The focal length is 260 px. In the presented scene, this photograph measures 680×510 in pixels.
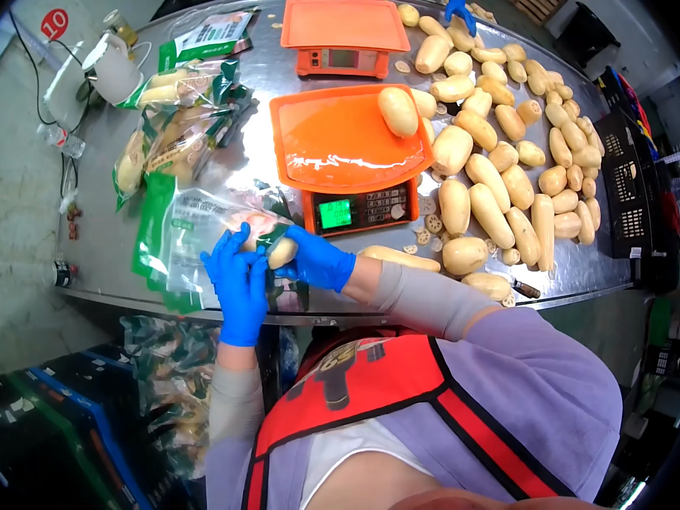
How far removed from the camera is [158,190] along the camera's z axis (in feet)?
1.24

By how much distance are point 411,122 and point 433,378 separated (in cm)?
39.3

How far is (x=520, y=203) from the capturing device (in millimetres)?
528

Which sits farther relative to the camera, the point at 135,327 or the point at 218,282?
the point at 135,327

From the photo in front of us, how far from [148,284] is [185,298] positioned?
109 mm

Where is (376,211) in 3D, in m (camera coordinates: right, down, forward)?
(0.072, -0.085, 0.507)

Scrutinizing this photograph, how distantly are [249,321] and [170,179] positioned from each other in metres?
0.29

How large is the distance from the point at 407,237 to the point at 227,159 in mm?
443

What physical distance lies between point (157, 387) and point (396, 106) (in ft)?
2.70

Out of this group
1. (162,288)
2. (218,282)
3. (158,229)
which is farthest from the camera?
(162,288)

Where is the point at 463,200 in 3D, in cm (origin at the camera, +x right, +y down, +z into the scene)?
(25.8, -11.2, 49.4)

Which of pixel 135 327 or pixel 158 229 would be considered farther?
pixel 135 327

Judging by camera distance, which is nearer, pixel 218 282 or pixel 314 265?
pixel 218 282

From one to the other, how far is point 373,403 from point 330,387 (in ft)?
0.20

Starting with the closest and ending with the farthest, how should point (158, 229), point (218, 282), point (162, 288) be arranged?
point (218, 282) → point (158, 229) → point (162, 288)

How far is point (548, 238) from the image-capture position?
511mm

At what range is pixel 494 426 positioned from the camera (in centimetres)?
14.4

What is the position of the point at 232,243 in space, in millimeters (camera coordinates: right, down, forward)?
(-146, -15, 335)

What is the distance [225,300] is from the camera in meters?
0.33

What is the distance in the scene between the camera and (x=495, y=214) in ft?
1.65

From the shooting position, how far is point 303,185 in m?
0.43

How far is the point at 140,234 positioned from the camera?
0.38 m

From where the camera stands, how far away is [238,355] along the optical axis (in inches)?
12.84
